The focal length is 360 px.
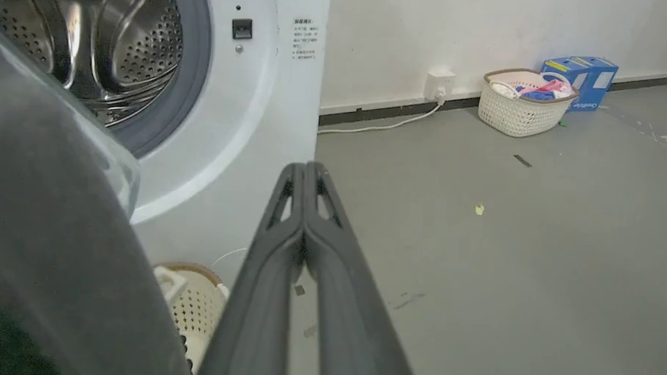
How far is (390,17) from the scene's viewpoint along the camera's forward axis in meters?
0.99

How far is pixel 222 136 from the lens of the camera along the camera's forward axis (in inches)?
17.35

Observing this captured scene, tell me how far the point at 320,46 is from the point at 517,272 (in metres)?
0.65

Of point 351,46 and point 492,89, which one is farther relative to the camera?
point 492,89

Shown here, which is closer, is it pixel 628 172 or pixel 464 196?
pixel 464 196

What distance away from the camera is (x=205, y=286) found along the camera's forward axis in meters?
0.52

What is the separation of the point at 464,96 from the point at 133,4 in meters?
1.10

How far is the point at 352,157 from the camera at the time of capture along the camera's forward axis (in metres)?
1.04

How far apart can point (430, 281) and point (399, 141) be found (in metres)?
0.51

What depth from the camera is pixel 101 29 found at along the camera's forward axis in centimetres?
61.3

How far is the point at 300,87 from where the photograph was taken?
42.1 cm

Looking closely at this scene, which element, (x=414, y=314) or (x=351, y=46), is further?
(x=351, y=46)

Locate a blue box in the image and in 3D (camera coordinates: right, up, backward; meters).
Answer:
[582,76], at (0.924, 0.410, -1.322)

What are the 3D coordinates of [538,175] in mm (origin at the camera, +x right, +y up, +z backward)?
(594, 35, -1068)

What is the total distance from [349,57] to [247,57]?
689 mm

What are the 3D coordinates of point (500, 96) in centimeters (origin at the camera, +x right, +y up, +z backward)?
(54.8, 30.2, -118.4)

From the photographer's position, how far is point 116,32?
62.7 cm

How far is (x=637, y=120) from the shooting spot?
140.2 centimetres
